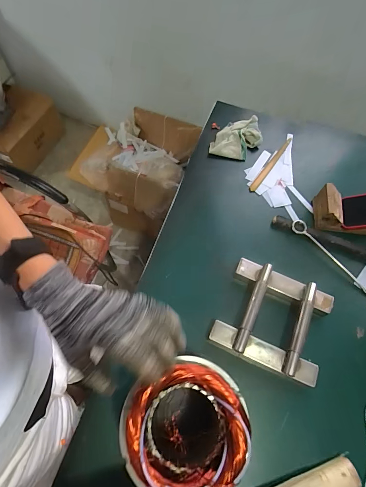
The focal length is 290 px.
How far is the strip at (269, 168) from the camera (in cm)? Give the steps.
Edges: (291, 138), (250, 191)
Real size ≈ 17.1 cm
Size in the image = √((291 − 250)² + (191 − 138)²) = 67 px
Depth = focal length × real size / size in the image = 290 × 17.1 / 67 = 74.0 cm
